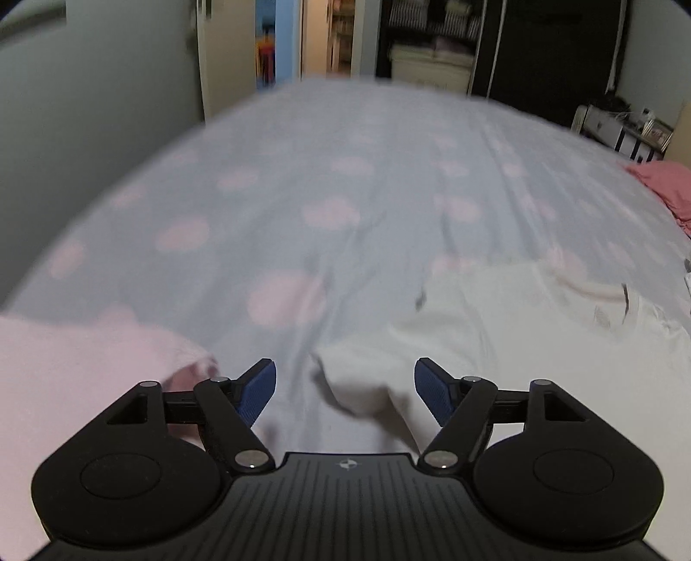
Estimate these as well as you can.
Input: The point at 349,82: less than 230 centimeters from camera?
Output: Yes
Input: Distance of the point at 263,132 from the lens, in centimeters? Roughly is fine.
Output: It's roughly 60 centimeters from the lens.
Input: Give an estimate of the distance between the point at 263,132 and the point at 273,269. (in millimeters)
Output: That's roughly 436 millimeters.
